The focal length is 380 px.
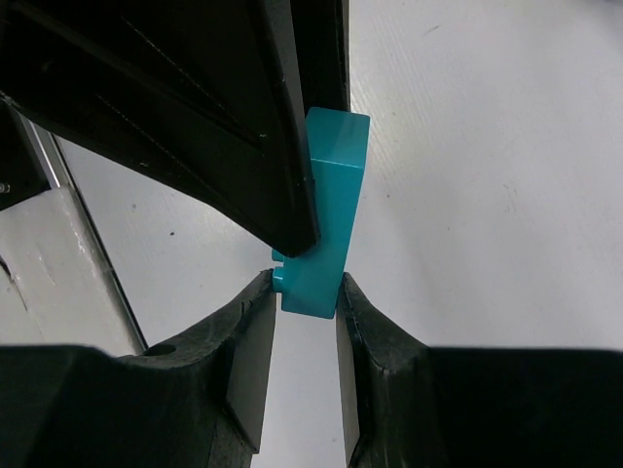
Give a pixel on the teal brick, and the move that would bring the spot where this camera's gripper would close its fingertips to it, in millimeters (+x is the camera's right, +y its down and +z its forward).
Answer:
(336, 195), offset (10, -28, -47)

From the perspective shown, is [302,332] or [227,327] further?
[302,332]

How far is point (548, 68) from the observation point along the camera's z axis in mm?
353

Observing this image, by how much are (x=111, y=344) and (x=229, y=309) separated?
0.349m

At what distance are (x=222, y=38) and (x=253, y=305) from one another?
67 mm

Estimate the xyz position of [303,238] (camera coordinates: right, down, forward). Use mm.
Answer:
(-4, 2, 107)

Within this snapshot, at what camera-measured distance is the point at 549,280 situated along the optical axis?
35.9 cm

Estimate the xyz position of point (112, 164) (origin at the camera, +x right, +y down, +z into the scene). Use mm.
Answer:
(-208, -68, 382)

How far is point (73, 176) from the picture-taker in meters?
0.386

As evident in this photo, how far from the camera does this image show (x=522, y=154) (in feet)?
1.170

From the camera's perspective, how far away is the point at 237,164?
0.094 meters

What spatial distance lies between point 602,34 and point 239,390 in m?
0.440

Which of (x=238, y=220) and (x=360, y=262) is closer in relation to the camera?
(x=238, y=220)

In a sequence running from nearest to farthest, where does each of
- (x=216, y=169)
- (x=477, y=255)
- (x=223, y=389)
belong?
(x=223, y=389), (x=216, y=169), (x=477, y=255)

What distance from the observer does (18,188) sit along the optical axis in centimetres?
37.7

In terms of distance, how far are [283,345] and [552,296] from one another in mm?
261

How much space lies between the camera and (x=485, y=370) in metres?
0.033

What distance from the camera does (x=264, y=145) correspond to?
0.088 meters
